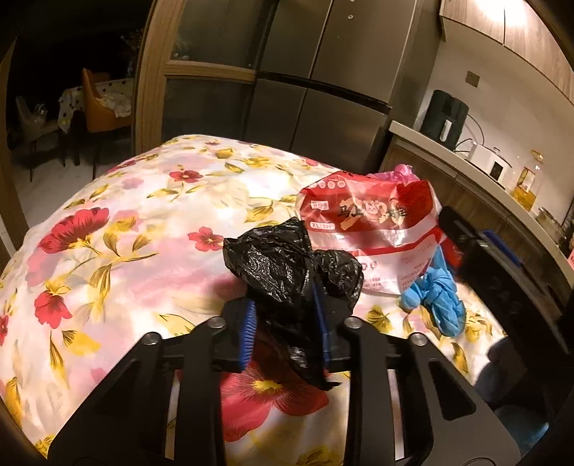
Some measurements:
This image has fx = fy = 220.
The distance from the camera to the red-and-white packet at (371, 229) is 196mm.
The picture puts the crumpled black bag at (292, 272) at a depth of 111mm.
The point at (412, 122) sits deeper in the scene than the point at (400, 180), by 758mm.
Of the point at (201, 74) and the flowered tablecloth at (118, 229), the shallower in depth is the flowered tablecloth at (118, 229).
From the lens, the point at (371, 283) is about 185mm away.
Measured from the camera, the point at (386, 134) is 785mm away.
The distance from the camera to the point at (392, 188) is 207mm.
